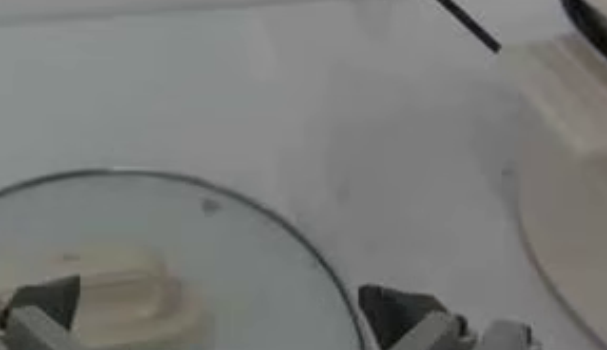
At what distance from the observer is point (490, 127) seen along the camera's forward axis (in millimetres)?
524

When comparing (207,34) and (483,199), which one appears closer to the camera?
(483,199)

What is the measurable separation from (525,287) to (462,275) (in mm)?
33

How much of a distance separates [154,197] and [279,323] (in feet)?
0.391

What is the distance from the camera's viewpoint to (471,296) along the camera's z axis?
1.318 ft

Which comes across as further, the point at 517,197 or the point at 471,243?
the point at 517,197

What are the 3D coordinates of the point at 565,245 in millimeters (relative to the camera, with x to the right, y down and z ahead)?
(131, 35, 384)

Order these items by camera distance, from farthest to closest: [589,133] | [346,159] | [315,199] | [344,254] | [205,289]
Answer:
[346,159] → [315,199] → [344,254] → [205,289] → [589,133]

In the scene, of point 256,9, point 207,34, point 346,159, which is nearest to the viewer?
point 346,159

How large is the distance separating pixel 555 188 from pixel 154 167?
0.792ft

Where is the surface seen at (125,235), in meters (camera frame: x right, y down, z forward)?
(-0.106, 0.036, 0.404)

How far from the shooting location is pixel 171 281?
335 mm

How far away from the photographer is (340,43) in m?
0.606

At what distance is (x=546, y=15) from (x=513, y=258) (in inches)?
12.92

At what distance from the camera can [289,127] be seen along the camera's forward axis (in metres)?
0.507

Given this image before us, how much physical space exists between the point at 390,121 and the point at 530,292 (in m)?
0.165

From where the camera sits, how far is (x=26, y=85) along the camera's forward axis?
0.527 m

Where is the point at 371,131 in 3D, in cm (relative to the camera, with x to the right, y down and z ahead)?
(4.7, -3.2, 51.2)

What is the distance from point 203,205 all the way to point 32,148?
0.457 feet

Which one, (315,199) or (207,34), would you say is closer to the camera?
(315,199)

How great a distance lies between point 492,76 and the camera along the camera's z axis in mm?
578

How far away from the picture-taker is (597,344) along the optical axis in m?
0.384

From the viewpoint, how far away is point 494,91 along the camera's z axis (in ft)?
1.842
